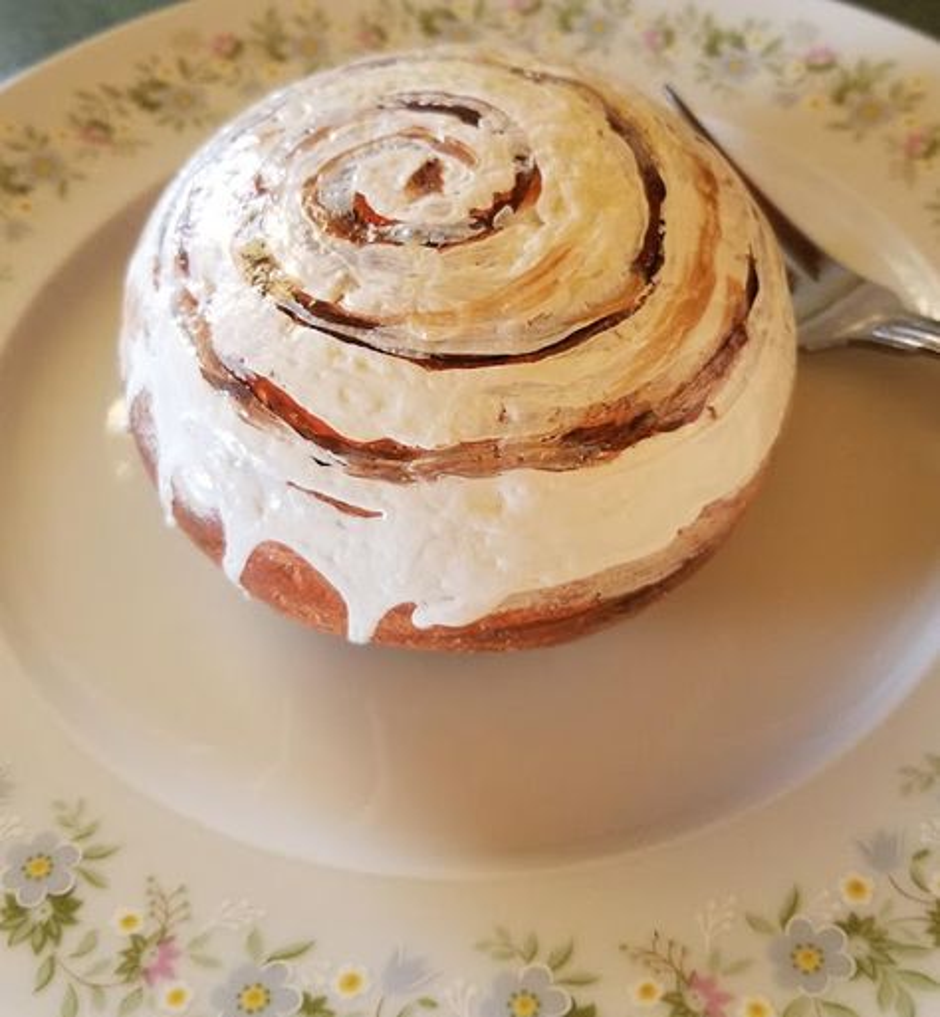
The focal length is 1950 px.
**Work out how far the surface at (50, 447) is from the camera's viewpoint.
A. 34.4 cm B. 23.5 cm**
A

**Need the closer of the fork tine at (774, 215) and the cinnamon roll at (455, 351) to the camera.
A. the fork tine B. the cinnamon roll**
B

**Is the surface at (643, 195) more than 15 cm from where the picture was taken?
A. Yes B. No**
A

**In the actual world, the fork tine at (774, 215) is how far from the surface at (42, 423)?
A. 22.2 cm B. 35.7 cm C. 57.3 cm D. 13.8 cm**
D

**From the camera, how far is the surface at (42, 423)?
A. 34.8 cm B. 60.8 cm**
A

